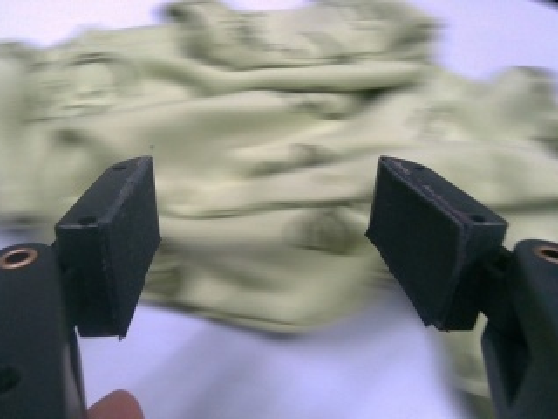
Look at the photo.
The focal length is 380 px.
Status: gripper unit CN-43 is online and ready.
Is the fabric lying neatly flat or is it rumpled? Rumpled
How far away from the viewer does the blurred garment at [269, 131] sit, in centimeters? about 18.1 centimetres
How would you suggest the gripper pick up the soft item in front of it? Pinch a raised fold and lift gently
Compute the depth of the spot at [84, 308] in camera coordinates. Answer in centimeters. about 7.4 centimetres
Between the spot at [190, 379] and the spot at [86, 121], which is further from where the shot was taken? the spot at [86, 121]
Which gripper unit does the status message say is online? CN-43
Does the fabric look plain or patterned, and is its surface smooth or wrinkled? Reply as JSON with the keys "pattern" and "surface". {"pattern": "plain", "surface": "wrinkled"}
